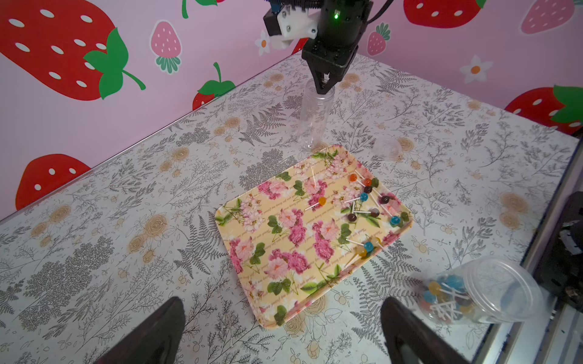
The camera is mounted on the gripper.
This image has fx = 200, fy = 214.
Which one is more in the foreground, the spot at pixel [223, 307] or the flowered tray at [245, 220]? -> The spot at pixel [223, 307]
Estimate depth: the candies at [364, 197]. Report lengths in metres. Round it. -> 0.37 metres
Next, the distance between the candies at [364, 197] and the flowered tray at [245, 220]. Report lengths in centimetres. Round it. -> 22 centimetres
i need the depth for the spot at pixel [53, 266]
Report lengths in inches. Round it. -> 14 inches
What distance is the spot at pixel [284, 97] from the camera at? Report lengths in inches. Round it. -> 22 inches
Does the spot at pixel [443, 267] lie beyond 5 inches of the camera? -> Yes
